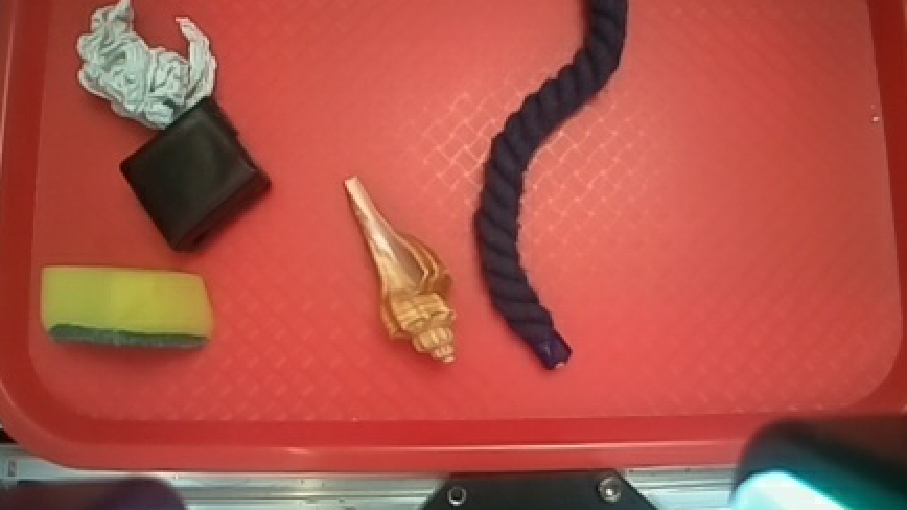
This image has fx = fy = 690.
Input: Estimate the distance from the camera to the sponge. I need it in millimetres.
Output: 248
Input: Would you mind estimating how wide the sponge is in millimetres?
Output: 29
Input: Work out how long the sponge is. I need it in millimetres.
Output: 64
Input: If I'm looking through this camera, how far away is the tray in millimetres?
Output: 292
